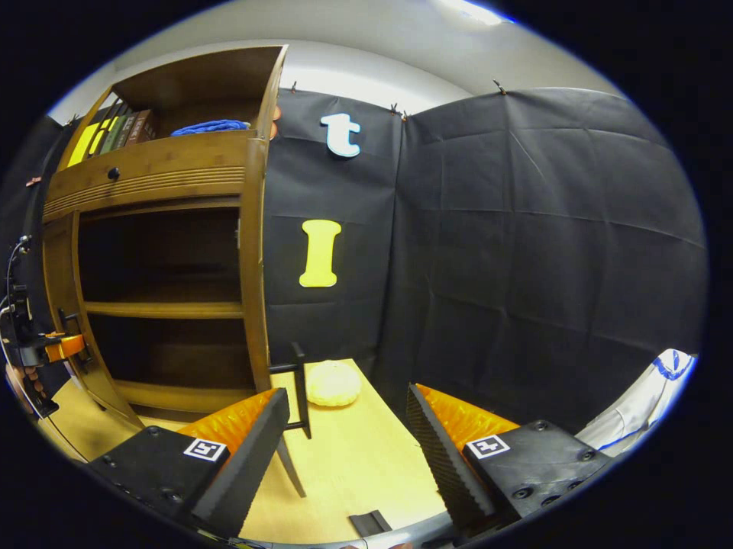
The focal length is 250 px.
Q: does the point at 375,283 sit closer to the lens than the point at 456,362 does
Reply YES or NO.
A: NO
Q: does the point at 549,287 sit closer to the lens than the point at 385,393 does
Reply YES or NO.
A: YES
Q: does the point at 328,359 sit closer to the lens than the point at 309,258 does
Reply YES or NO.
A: NO
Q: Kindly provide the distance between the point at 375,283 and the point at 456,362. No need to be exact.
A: 24 inches
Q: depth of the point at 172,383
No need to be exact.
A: 19 inches
